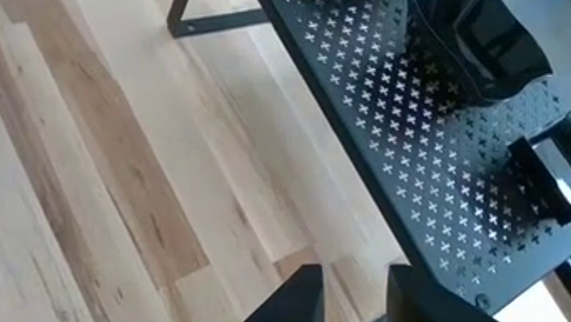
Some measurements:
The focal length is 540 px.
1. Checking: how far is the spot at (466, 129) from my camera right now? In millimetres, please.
362 mm
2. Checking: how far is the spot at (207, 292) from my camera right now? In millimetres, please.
382 mm
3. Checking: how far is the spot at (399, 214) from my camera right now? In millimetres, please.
306 mm
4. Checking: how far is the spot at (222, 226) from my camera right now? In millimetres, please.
410 mm
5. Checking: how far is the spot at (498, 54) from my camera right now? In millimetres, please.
368 mm
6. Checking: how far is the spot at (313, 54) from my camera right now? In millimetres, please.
337 mm
